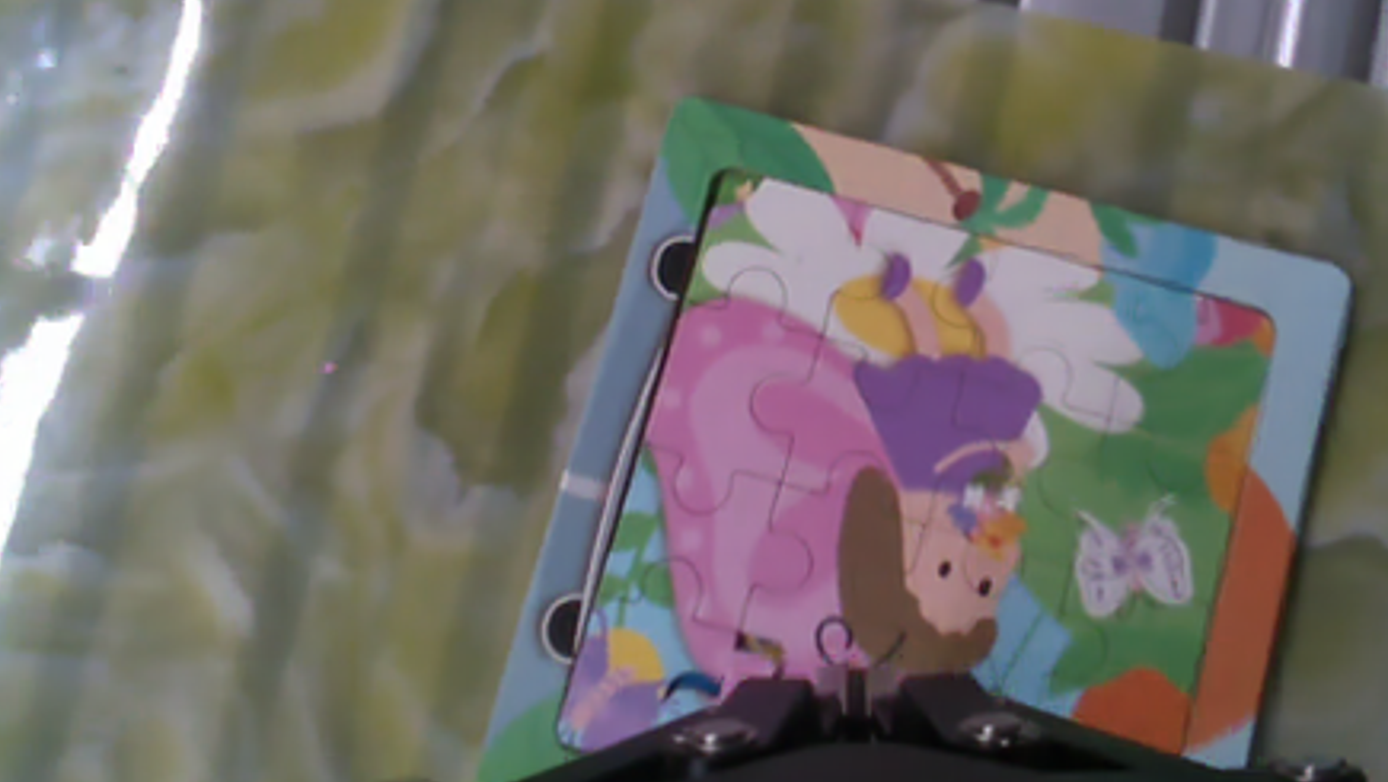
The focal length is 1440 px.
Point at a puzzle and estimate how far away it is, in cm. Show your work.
Location: (942, 458)
Endpoints: (577, 436), (1278, 620)
Size in pixels = sqrt((1278 - 577)^2 + (620 - 436)^2) = 725 px
Actual size ≈ 14.9 cm
Distance = focal length * actual size / size in pixels = 1440 * 14.9 / 725 = 29.6 cm
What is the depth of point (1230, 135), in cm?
31.4
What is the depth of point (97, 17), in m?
0.313
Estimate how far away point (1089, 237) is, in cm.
30.5
